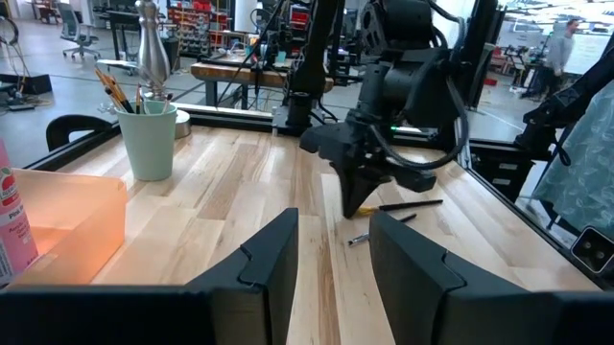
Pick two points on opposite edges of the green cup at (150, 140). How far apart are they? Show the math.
True size ≈ 6.7 cm
Endpoints: (126, 147), (173, 135)
Size in the image = sqrt((173 - 126)^2 + (147 - 135)^2) = 49 px
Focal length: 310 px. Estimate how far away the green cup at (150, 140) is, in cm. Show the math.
Depth = focal length * true size / size in the image = 310 * 6.7 / 49 = 42.4 cm
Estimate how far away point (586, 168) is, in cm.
71.8
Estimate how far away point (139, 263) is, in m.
0.321
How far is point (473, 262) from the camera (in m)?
0.383
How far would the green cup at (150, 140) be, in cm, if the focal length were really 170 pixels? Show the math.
Depth = focal length * true size / size in the image = 170 * 6.7 / 49 = 23.2 cm
